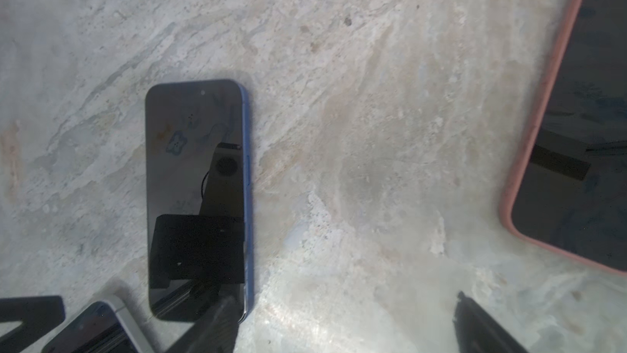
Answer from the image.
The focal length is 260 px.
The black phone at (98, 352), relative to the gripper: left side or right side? left
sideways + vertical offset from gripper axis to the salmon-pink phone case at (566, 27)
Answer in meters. 0.122 right, 0.087 up
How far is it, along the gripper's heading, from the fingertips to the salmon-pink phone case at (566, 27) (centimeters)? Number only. 9.4
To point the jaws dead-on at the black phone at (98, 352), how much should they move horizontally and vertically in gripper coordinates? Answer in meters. 0.164 left, 0.095 down
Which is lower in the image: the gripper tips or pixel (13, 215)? the gripper tips
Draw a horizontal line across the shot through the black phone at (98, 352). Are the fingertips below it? no
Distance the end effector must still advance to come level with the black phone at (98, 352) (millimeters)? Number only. 41
